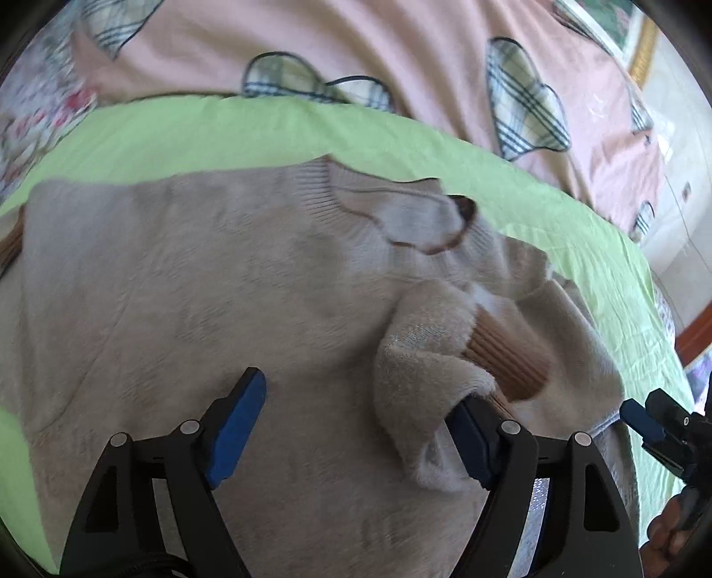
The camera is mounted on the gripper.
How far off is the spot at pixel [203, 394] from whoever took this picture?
0.108 metres
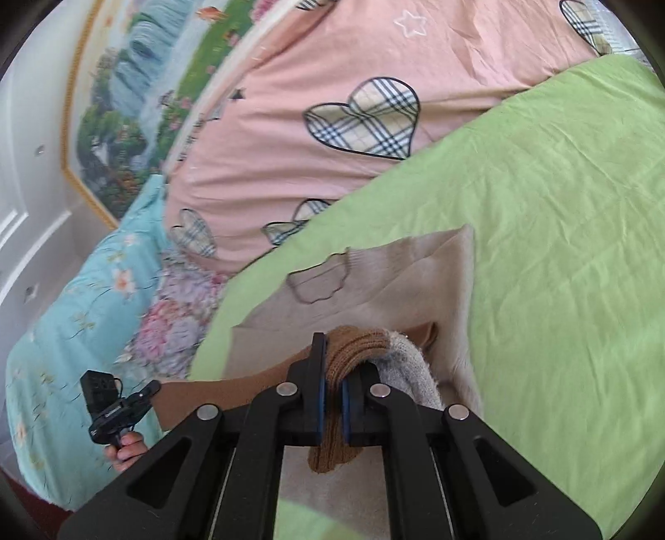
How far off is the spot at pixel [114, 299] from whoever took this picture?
0.590 metres
